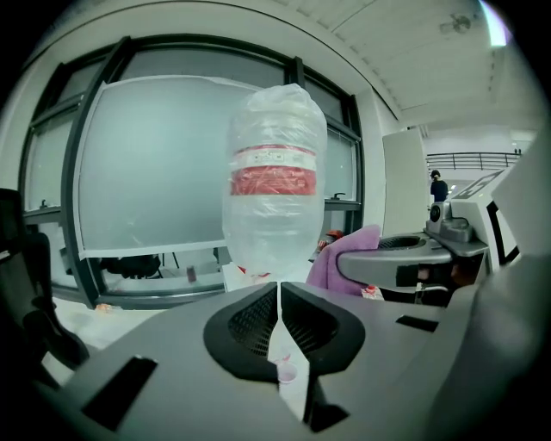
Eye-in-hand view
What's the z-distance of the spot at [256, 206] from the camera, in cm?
23.9 cm
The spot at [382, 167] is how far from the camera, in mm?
1101 mm
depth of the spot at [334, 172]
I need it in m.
1.197 m
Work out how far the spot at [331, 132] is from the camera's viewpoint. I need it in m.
1.133 m
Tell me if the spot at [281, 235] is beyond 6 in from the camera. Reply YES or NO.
YES
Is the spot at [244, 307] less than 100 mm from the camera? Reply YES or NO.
YES
